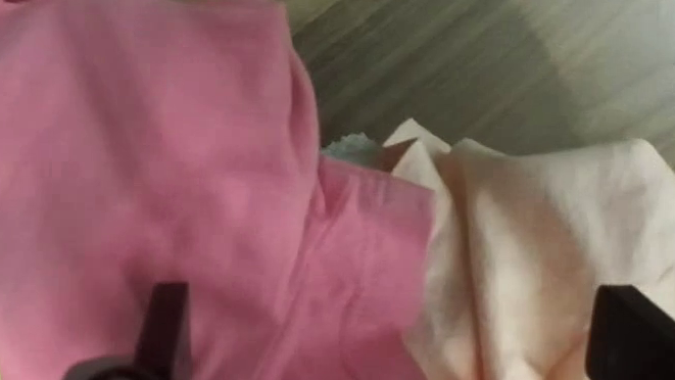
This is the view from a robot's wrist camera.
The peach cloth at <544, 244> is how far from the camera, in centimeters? The depth is 20.0 centimeters.
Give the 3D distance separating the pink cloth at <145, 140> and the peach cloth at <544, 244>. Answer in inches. 4.1 inches
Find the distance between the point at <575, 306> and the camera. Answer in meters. Depth: 0.197 meters.
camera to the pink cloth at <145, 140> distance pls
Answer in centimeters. I'd say 16.0 centimeters.
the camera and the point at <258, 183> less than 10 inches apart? yes
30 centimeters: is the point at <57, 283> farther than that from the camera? no
